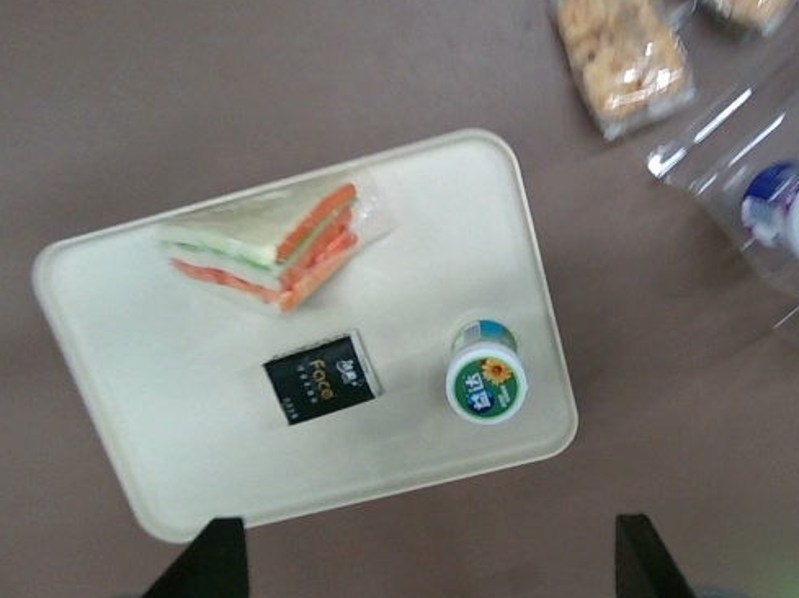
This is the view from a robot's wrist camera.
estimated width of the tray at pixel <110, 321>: 272 millimeters.
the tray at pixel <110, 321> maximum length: 389 millimeters.
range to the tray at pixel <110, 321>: 497 millimeters.
